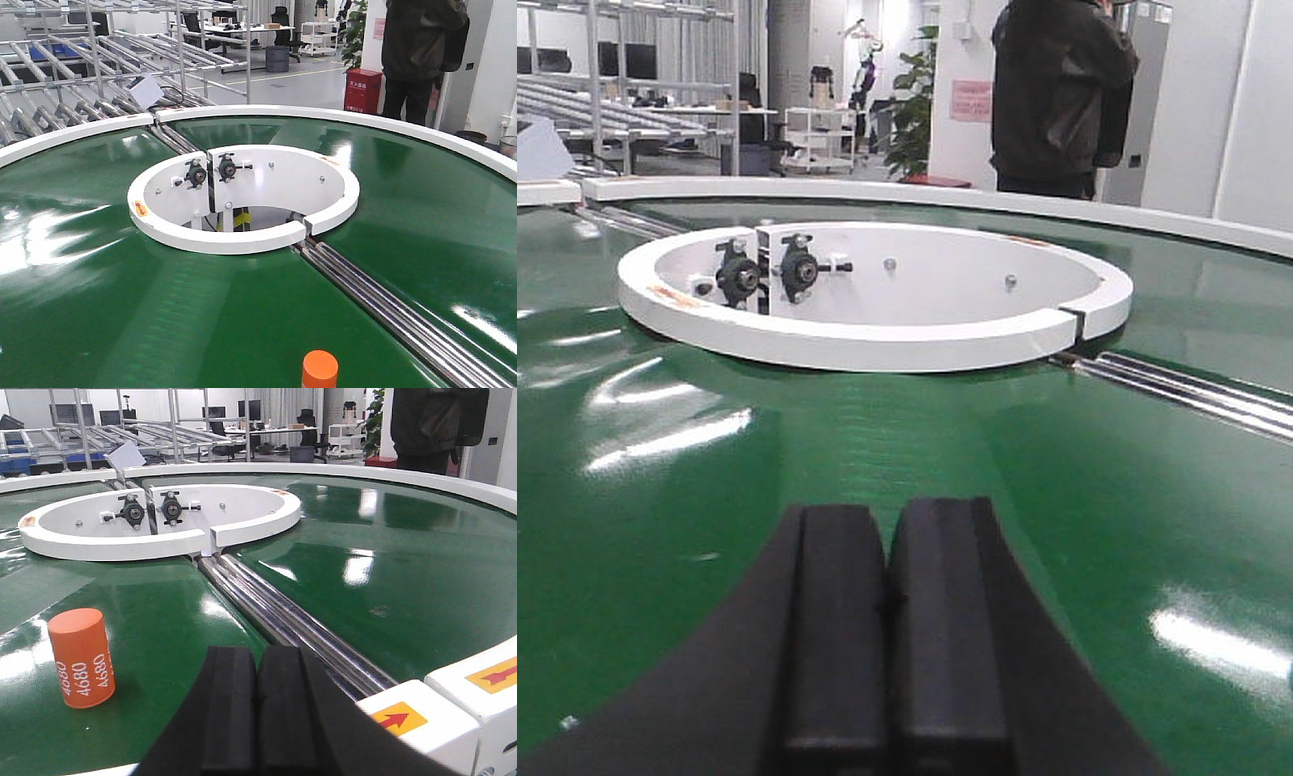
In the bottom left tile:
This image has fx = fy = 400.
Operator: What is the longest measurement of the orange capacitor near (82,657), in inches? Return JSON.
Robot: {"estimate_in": 3.4}
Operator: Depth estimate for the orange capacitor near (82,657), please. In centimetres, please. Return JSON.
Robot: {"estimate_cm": 33.5}
